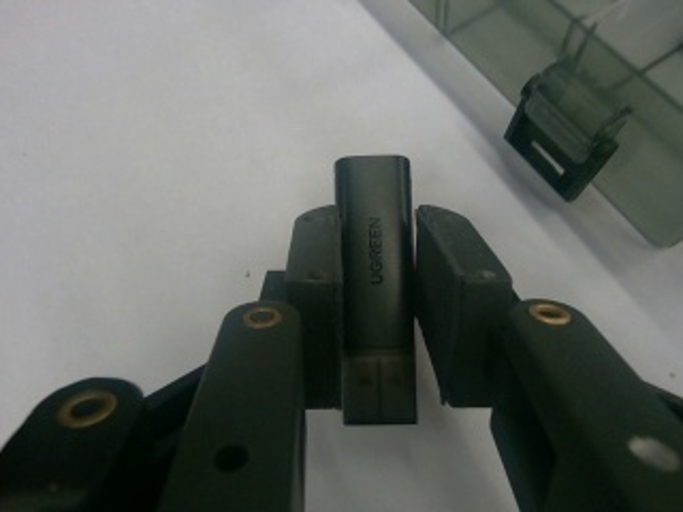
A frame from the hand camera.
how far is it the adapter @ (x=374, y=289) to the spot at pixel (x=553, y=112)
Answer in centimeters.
6.2
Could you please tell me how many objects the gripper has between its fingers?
There is one object between the gripper's fingers.
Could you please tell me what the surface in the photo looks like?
It is a plain, smooth, white or light grey surface.
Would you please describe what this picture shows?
A dark gripper has a small dark grey UGREEN device with a USB-style connector between its fingers, above a pale surface with part of a translucent plastic case at the upper right.
